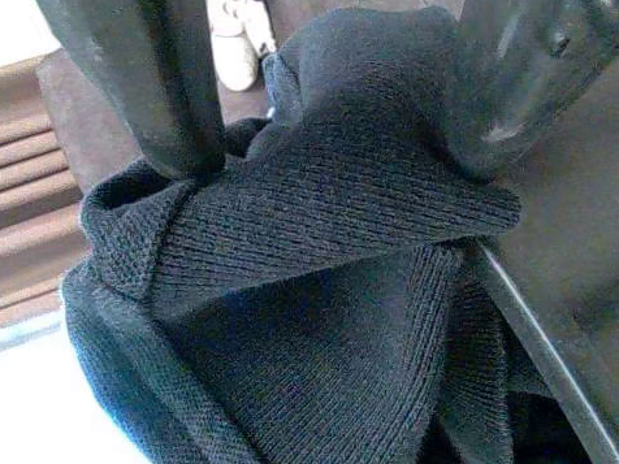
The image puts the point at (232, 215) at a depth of 8.4 cm.
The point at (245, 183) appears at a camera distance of 8.6 cm.
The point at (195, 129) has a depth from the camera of 8.4 cm.
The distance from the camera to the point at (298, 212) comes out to 7.9 cm.
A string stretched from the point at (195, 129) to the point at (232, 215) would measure 1.5 cm.
